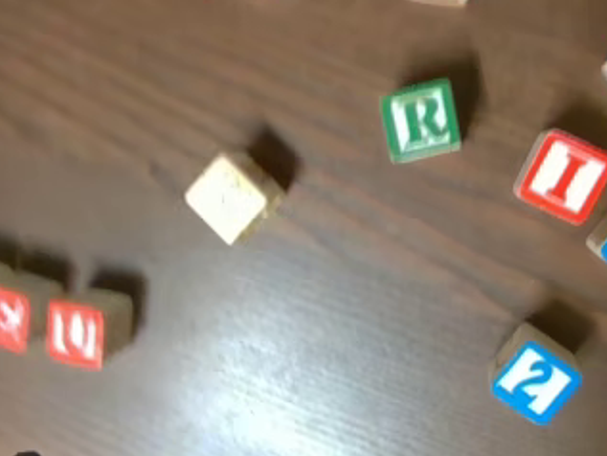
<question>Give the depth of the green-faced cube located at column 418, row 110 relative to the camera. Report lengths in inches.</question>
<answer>10.3 in</answer>
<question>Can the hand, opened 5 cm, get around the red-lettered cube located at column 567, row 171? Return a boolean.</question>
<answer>true</answer>
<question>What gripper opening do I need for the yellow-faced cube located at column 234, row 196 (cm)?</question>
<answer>3.4 cm</answer>
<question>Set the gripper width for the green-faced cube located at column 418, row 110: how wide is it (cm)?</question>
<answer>3.0 cm</answer>
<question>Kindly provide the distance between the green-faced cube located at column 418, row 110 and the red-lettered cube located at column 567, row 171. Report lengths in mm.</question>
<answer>67 mm</answer>
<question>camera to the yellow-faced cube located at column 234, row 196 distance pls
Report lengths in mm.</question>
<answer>284 mm</answer>
